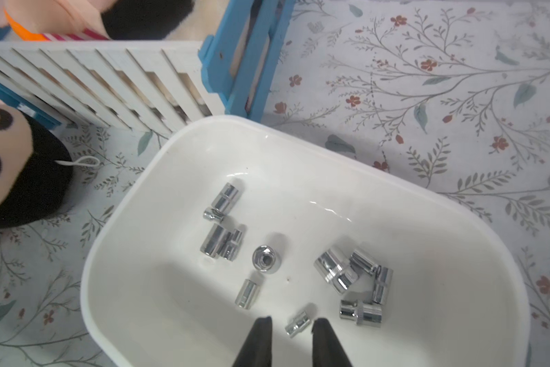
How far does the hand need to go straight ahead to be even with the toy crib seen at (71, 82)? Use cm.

18.9 centimetres.

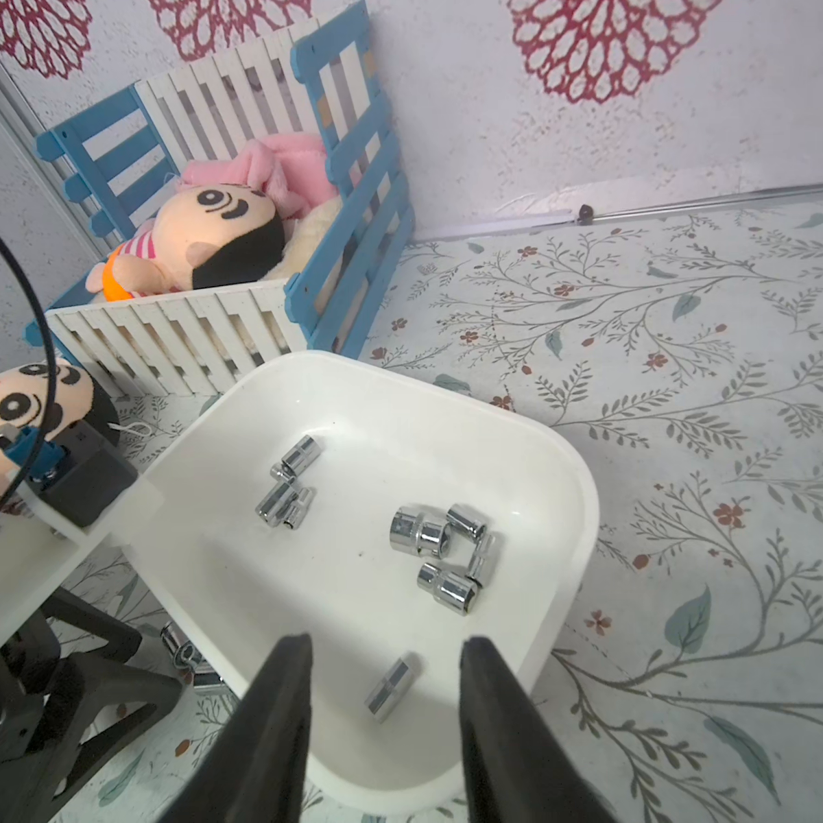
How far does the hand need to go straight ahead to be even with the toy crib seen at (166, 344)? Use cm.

32.7 centimetres.

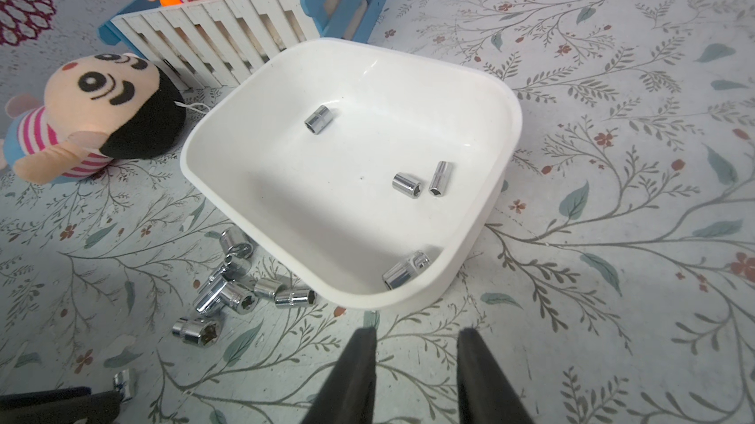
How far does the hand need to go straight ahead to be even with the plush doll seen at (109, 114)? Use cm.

22.6 centimetres.

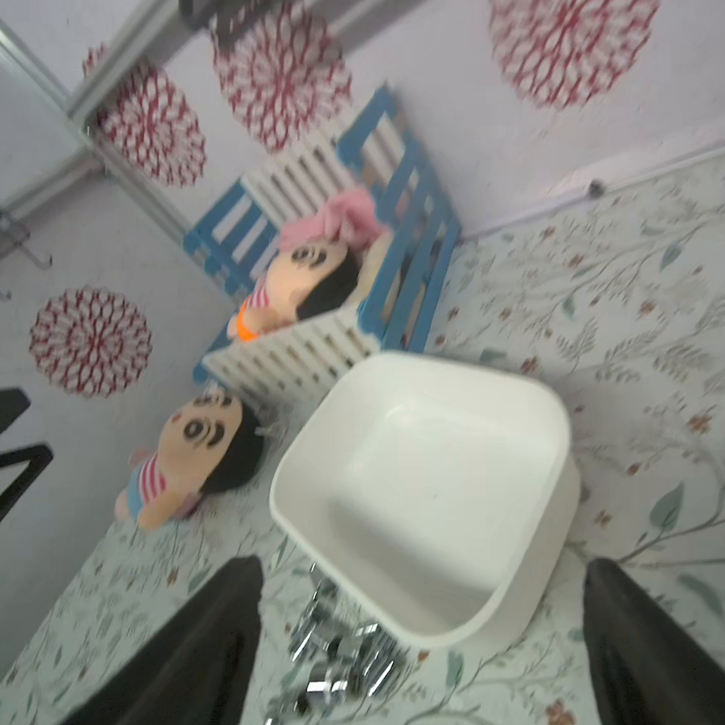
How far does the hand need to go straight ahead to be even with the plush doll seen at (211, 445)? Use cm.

31.1 centimetres.

